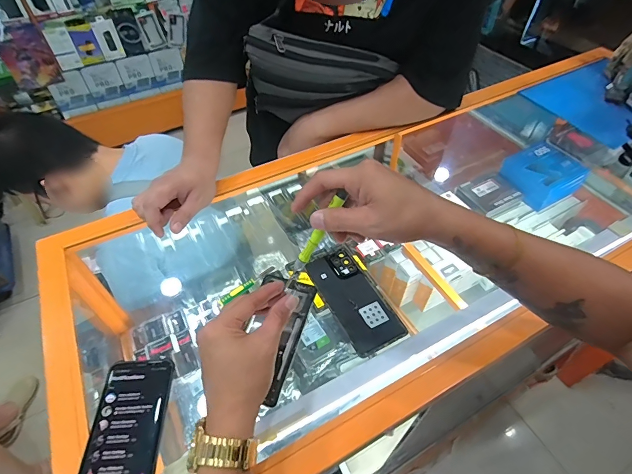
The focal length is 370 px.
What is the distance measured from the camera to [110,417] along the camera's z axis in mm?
382

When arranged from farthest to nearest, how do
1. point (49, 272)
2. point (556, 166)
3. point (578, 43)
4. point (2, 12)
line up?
point (578, 43) → point (2, 12) → point (556, 166) → point (49, 272)

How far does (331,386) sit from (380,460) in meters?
0.747

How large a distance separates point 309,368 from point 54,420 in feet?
1.936

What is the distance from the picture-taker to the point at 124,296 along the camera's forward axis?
81.9cm

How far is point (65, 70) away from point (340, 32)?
6.519ft

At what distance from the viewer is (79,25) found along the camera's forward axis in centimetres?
192.1

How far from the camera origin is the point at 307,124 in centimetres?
70.6

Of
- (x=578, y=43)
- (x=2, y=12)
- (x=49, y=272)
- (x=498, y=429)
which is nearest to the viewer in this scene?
(x=49, y=272)

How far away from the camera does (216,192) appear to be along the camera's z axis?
61.0 cm

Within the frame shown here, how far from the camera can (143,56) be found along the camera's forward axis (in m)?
2.143

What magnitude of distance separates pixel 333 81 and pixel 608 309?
52.1 centimetres

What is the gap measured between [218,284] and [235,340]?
0.731m

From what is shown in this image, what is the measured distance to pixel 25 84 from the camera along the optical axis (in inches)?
77.55

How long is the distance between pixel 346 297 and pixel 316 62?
415 mm

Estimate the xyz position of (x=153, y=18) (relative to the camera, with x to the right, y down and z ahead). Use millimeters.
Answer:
(-893, -1202, 2043)

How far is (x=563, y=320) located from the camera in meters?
0.356

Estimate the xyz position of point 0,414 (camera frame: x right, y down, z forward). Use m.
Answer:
(-1.104, 0.623, 1.302)

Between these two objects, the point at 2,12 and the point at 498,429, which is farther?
the point at 2,12

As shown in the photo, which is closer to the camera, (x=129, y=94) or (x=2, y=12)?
(x=2, y=12)

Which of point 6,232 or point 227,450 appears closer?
point 227,450

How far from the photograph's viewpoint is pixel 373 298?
1.578 ft

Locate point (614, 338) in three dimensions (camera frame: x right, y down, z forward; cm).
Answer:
(27.9, 9.5, 34.7)
